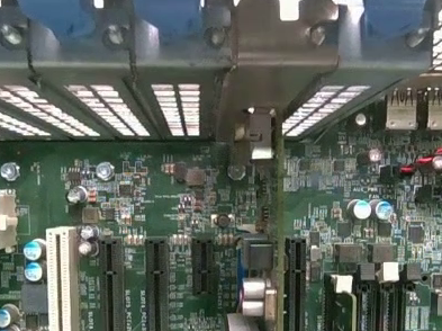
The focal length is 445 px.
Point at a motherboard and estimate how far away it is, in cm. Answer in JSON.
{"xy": [167, 192], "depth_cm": 19.9}
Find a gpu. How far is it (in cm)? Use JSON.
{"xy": [269, 295], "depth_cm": 13.6}
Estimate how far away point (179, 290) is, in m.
0.202
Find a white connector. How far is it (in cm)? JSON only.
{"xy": [65, 321], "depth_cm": 18.7}
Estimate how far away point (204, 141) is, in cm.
19.7
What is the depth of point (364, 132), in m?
0.200
